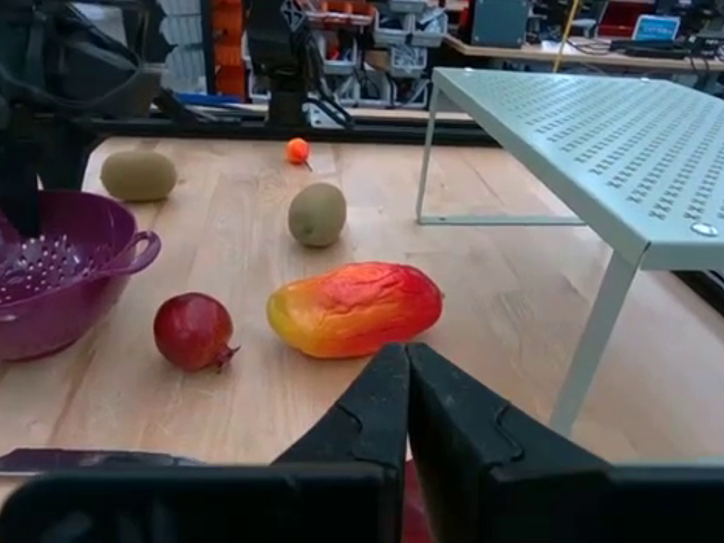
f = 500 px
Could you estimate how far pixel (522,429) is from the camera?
about 6.6 cm
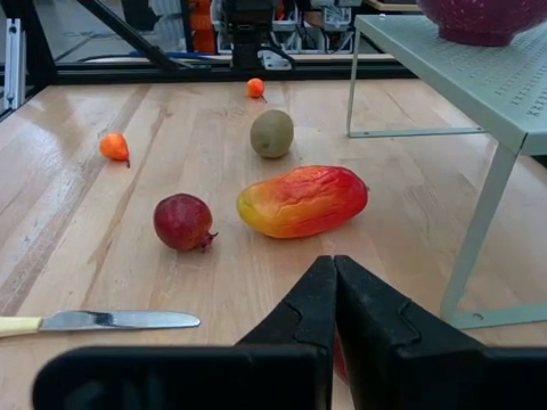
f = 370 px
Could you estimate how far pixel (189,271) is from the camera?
about 31.1 cm
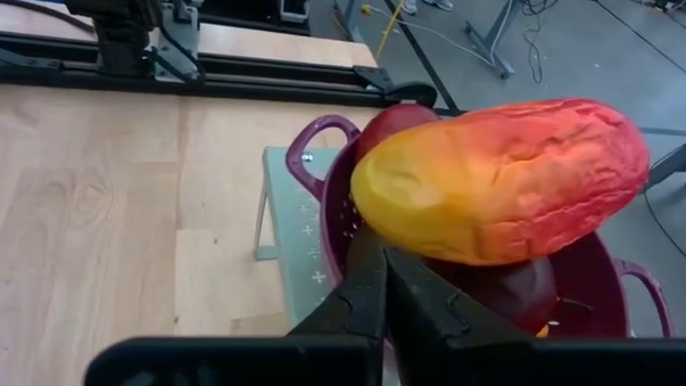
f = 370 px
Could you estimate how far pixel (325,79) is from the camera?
about 57.5 cm
